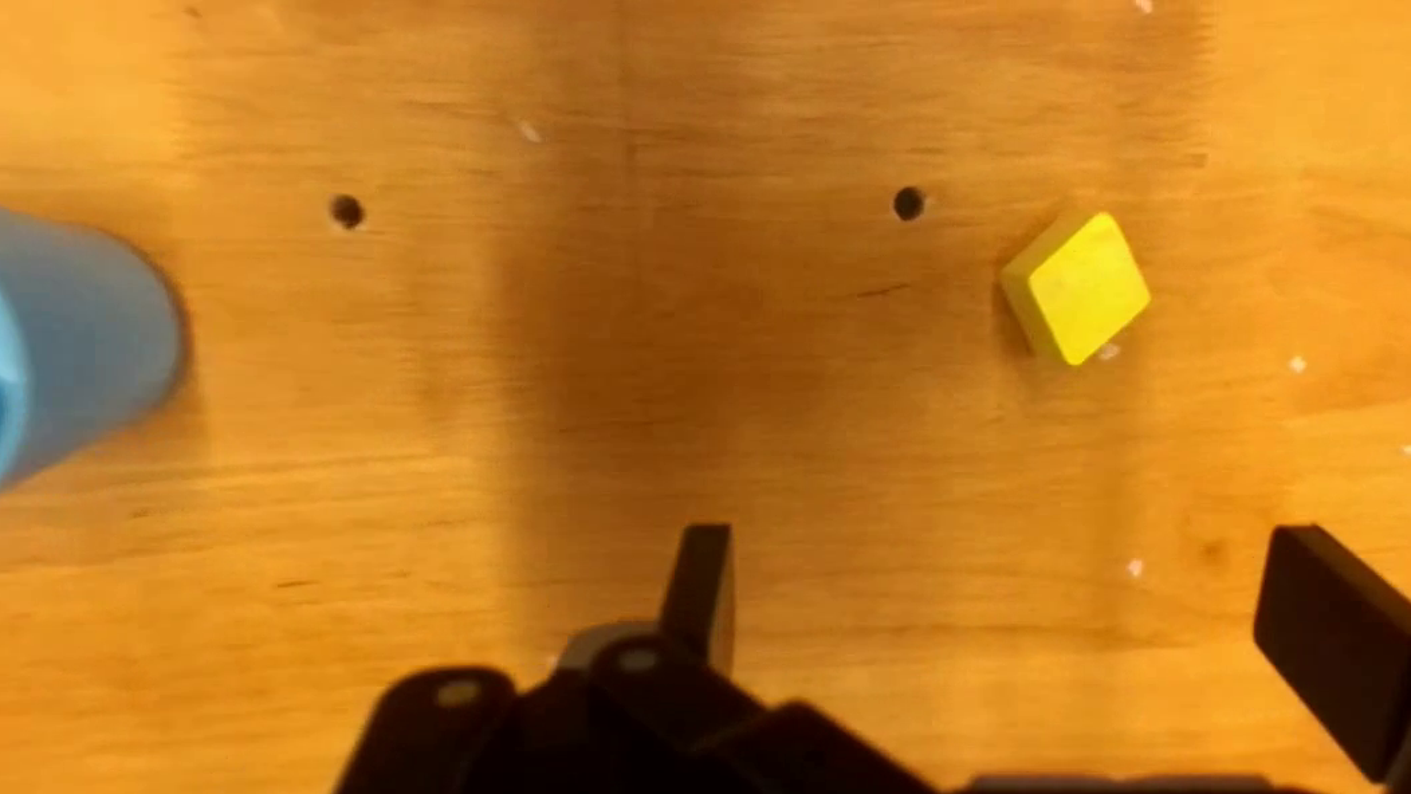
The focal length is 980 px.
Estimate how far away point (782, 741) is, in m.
0.09
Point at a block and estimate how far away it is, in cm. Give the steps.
Position in the image: (1081, 290)
Opposite edges: (1023, 332), (1127, 241)
Size in pixels = √((1127 − 1023)² + (332 − 241)²) = 138 px
Actual size ≈ 3.7 cm
Depth = focal length × actual size ÷ size in pixels = 980 × 3.7 ÷ 138 = 26.3 cm
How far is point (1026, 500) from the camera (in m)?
0.31
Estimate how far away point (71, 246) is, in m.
0.23
